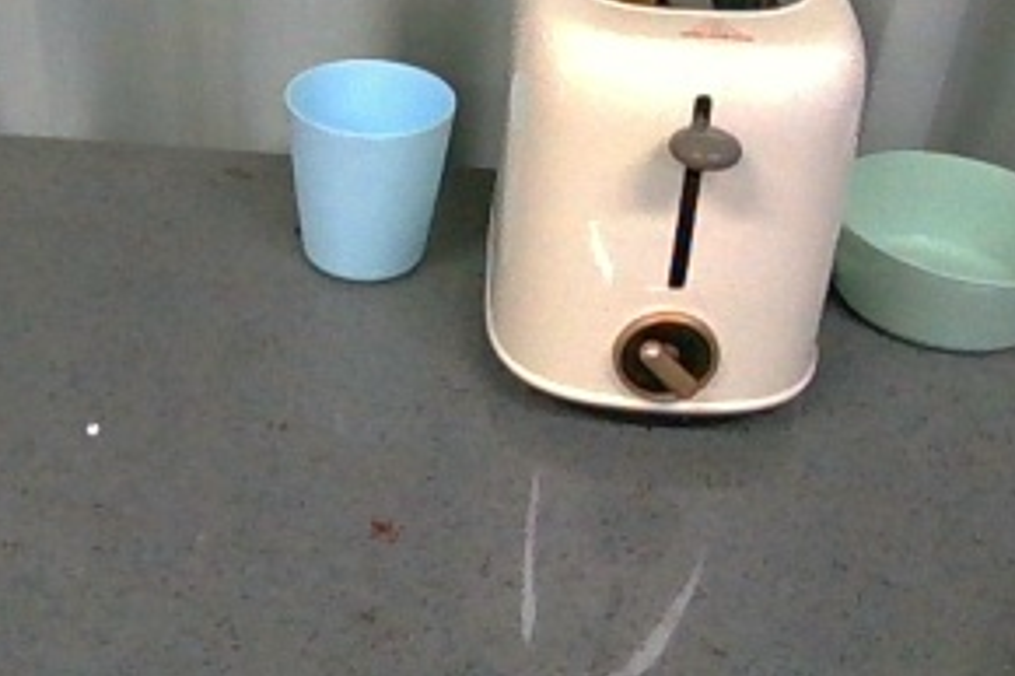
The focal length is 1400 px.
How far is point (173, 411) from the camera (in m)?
0.565
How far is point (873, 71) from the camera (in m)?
0.698
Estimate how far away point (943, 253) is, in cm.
69.3
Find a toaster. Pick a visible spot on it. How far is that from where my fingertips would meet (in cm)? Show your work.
Where the fingertips would meet: at (492, 563), depth: about 10.2 cm
Toaster: at (677, 127), depth: about 48.8 cm
Forward = object depth - fingertip depth = 48.8 - 10.2 = 38.6 cm
Right of the fingertips: about 9.8 cm
Down from the fingertips: about -7.1 cm
Straight-line distance = sqrt(forward^2 + right^2 + down^2) = sqrt(38.6^2 + 9.8^2 + (-7.1)^2) = 40.5 cm
